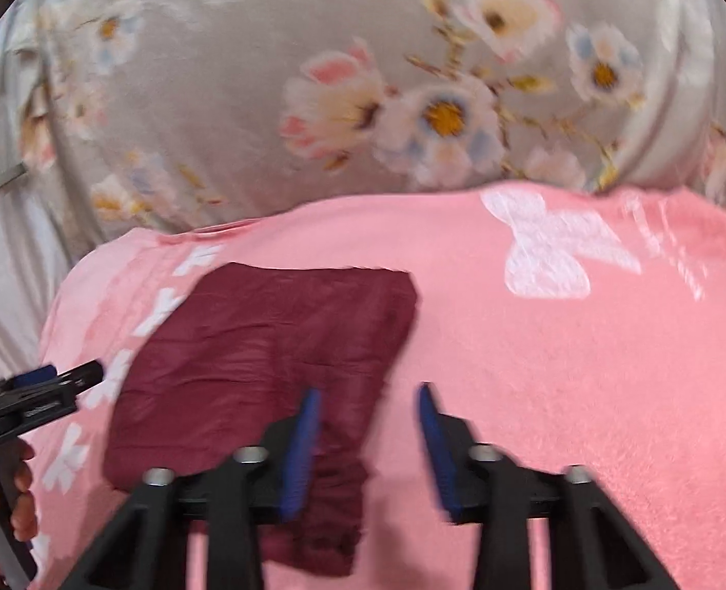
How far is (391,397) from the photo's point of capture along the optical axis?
25.8 centimetres

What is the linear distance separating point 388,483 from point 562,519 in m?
0.168

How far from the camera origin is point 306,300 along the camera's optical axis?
0.850 feet

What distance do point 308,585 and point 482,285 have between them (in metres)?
0.333

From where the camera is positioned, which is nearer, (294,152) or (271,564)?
(271,564)

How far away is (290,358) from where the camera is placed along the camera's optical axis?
0.208 m

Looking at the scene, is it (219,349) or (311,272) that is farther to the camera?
(311,272)

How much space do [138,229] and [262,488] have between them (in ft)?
2.582

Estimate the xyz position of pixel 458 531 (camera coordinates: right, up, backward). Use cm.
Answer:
(6.1, -14.9, -15.4)

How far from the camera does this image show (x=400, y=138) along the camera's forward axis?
1.556 ft

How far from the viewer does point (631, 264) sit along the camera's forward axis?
0.308 m

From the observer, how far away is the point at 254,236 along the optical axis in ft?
1.852

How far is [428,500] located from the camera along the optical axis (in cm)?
17.7

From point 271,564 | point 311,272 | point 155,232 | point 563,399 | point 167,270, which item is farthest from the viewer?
point 155,232

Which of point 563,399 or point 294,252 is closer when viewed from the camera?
point 563,399

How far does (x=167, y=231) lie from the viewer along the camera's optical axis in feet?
2.095

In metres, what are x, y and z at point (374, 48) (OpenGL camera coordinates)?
(0.014, 0.354, -0.356)

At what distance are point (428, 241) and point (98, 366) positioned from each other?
404 mm

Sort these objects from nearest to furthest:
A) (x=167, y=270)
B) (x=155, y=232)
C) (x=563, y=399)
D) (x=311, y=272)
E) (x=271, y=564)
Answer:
(x=271, y=564)
(x=563, y=399)
(x=311, y=272)
(x=167, y=270)
(x=155, y=232)

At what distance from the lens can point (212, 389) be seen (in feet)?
0.624

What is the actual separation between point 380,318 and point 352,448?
91 millimetres

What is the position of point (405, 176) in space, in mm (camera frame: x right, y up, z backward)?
(74, 211, -534)

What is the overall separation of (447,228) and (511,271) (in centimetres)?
12.9
